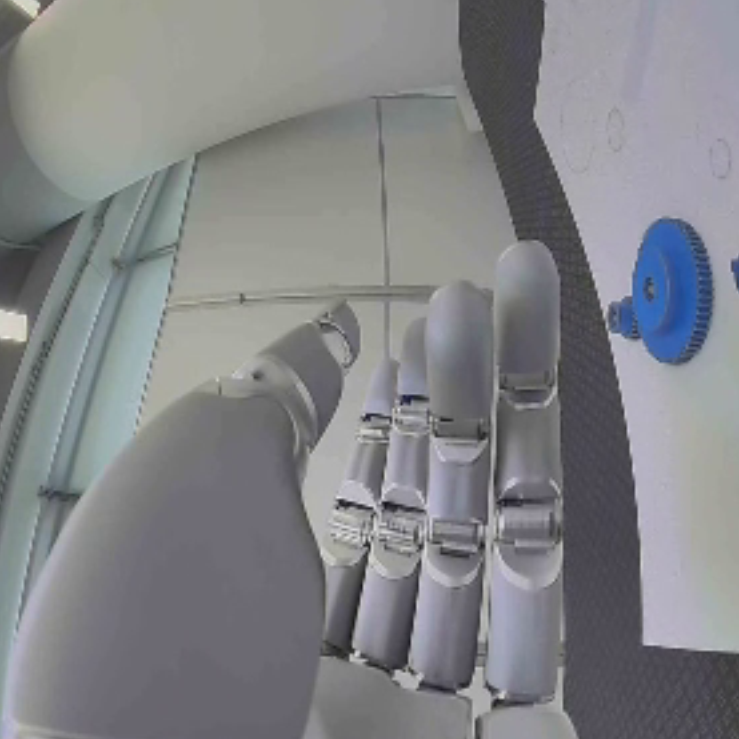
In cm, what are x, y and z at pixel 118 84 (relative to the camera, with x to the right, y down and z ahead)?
(-83.5, -89.2, 99.3)

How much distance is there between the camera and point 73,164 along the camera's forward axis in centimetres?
118.3

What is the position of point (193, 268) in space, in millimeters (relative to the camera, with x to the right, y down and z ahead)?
(-762, -387, 1484)

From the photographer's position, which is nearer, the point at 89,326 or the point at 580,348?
the point at 580,348

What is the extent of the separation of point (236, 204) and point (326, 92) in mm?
633

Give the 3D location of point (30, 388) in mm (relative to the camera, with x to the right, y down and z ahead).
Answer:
(-1615, 3, 1251)

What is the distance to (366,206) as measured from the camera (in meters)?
1.437

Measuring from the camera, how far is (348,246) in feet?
4.513

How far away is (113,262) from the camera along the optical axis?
189.0cm

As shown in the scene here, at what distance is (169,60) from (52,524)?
5.555ft

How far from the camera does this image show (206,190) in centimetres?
165.9

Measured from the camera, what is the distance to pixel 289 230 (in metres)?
1.457

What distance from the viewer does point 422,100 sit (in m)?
1.648

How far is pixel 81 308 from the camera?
64.00 inches

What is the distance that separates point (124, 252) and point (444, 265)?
1.920m

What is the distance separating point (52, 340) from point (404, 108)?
1999mm

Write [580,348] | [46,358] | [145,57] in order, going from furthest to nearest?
[46,358] → [145,57] → [580,348]

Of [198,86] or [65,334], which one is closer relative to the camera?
[198,86]

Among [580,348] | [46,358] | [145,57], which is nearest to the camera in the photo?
[580,348]

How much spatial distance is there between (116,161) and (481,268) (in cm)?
151.7

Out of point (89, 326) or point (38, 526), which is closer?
point (38, 526)

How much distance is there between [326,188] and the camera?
1.514 metres

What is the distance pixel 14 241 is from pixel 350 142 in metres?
1.879
